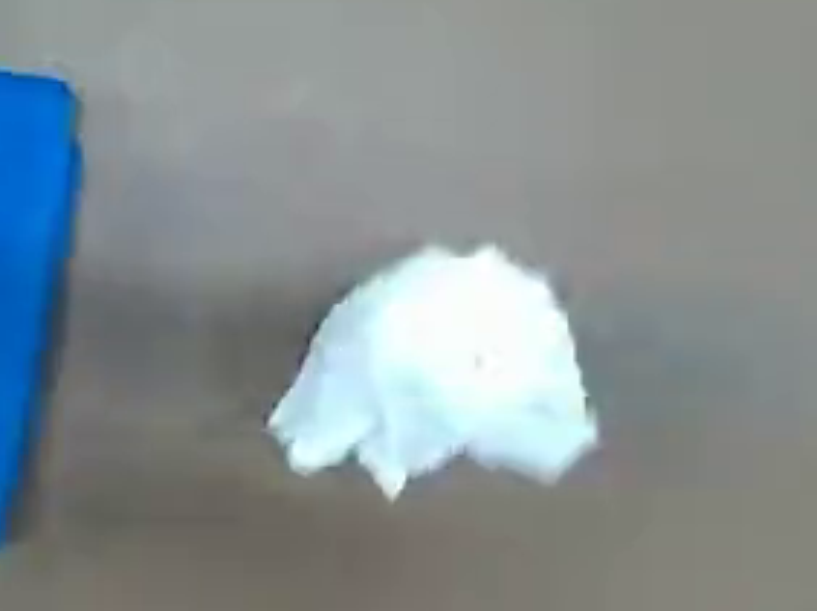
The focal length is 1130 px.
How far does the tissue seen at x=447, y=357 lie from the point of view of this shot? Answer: 432 millimetres or so.
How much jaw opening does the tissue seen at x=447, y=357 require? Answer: I'd put it at 114 millimetres.
